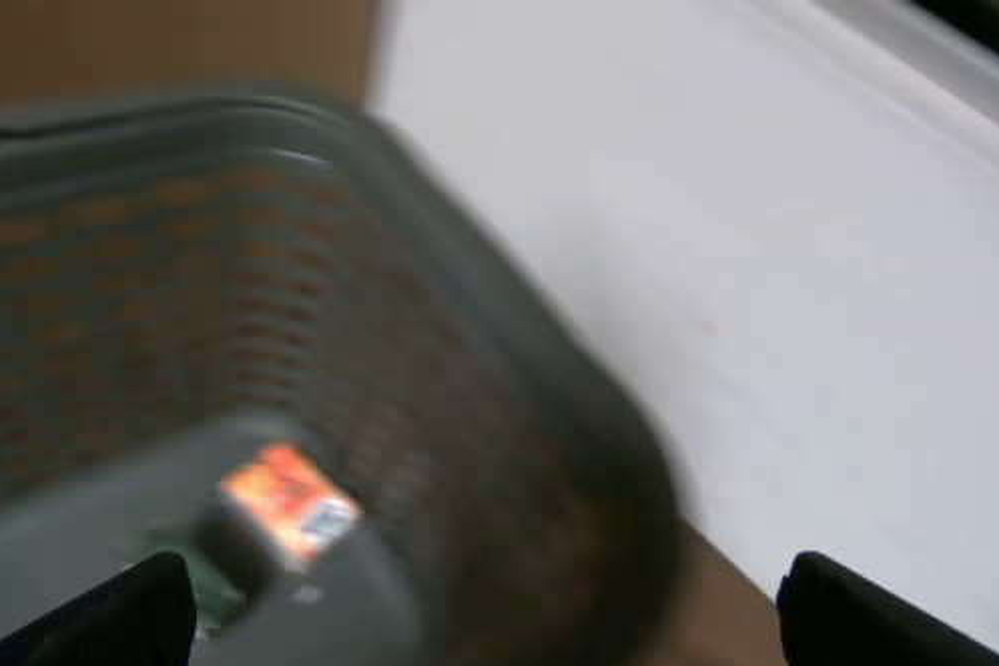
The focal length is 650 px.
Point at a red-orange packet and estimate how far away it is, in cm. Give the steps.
Location: (279, 490)
Opposite edges: (253, 459), (330, 546)
Span in the image = √((330 − 253)² + (546 − 459)²) = 116 px
True span ≈ 7.8 cm
Depth = focal length × true span / span in the image = 650 × 7.8 / 116 = 43.7 cm
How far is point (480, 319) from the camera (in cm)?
29.0
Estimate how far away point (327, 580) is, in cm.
42.7
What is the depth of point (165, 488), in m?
0.432
